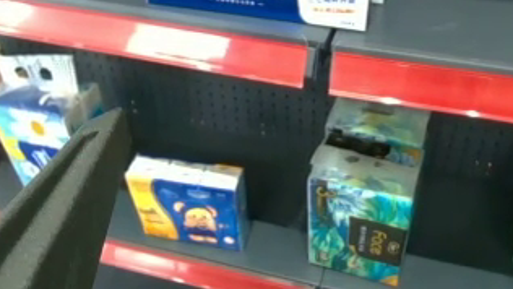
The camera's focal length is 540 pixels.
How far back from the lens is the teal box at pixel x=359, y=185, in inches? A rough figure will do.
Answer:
26in
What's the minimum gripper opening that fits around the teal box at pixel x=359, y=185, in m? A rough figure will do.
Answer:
0.13m
